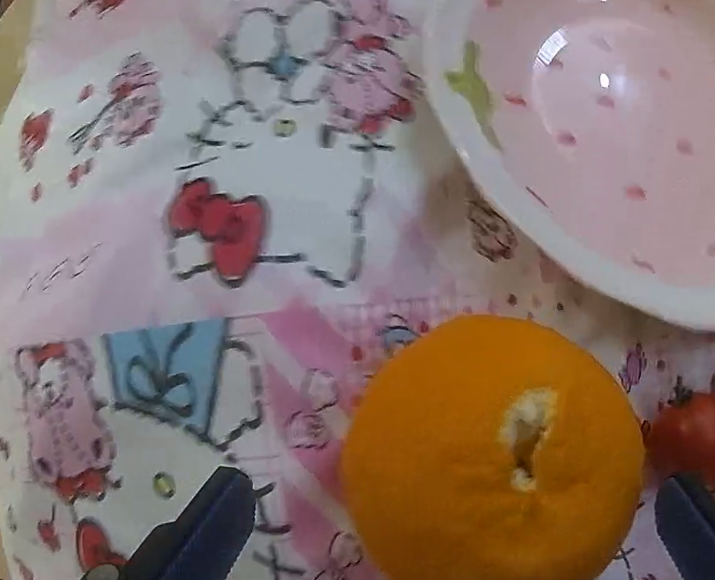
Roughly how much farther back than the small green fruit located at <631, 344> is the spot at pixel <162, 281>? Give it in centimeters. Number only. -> not found
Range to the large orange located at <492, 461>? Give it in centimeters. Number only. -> 9
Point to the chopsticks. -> no chopsticks in view
